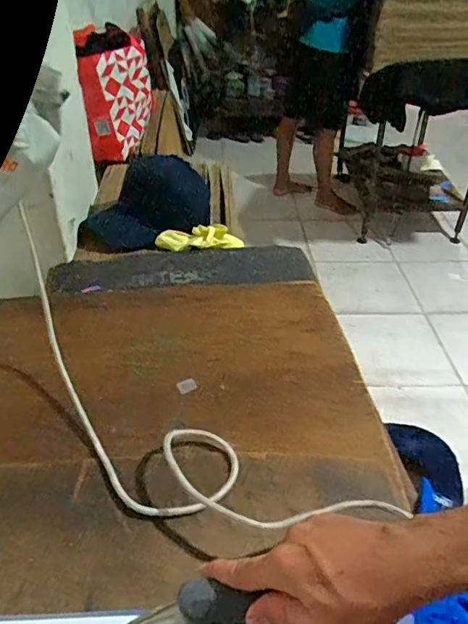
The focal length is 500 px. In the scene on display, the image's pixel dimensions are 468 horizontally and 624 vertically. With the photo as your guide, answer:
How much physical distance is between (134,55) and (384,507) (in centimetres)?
113.7

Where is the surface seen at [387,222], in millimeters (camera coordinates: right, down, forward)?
(786, -457, 2545)

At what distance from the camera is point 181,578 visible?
18.49 inches

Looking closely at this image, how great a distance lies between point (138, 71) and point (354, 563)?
1.219 metres

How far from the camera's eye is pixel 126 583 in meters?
0.471

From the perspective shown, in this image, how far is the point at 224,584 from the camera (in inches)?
14.71

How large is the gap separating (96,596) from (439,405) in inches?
56.77

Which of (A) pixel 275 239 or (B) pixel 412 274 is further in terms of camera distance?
(A) pixel 275 239

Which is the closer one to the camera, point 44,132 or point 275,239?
point 44,132

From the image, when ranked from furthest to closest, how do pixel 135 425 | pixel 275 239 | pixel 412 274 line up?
pixel 275 239, pixel 412 274, pixel 135 425

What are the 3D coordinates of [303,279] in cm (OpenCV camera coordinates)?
(11.5, -5.4, 83.0)

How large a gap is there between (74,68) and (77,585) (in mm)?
879

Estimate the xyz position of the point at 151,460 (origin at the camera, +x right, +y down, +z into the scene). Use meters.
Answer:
(-0.094, 0.168, 0.566)

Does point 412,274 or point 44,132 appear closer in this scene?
point 44,132

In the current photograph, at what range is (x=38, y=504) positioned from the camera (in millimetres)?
523

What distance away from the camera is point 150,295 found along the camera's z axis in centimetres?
80.6

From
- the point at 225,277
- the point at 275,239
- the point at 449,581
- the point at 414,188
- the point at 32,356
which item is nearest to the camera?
the point at 449,581

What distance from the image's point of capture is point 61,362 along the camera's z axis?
647mm

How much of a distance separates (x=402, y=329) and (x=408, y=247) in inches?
26.86

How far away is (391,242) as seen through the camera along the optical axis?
100.69 inches

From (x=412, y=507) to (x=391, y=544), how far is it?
249mm

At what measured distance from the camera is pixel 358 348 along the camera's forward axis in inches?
73.91

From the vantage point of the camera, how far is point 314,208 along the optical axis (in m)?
2.895
